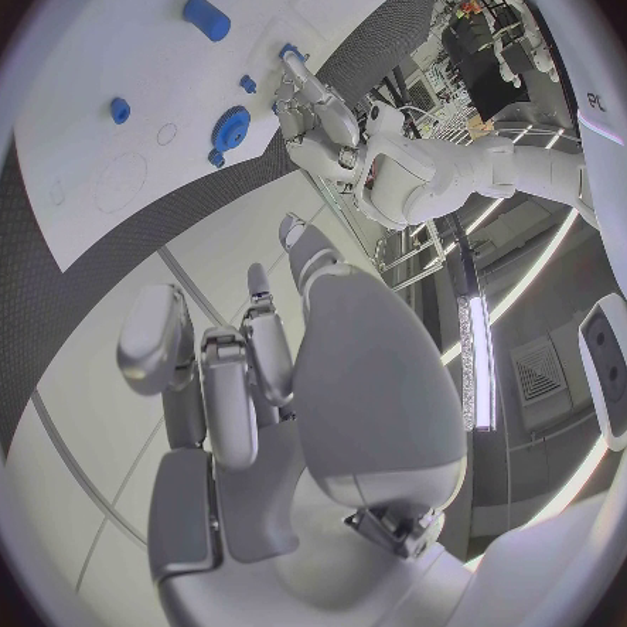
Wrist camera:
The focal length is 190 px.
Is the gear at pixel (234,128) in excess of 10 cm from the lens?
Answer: Yes
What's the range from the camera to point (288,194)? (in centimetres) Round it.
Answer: 121 cm from the camera.
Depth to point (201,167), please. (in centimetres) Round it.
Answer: The depth is 25 cm.
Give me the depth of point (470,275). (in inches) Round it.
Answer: Estimated at 22 in.
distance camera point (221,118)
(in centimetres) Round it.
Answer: It's roughly 19 cm from the lens.
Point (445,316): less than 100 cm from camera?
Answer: No
